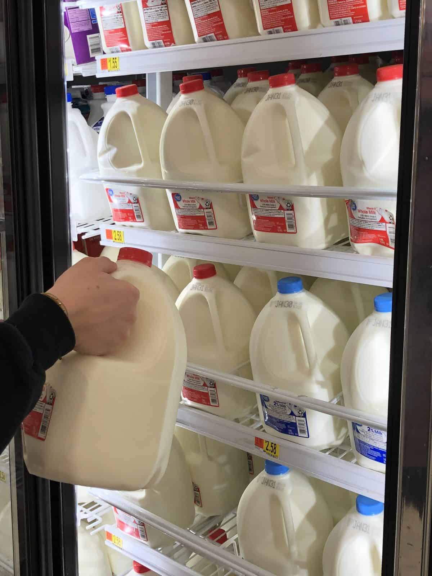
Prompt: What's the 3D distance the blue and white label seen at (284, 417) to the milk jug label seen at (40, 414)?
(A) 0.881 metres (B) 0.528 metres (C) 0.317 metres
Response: C

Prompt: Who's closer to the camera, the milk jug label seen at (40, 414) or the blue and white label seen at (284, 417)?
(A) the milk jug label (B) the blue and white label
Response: A

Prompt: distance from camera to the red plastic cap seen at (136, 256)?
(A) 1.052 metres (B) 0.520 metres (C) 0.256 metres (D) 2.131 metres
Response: A

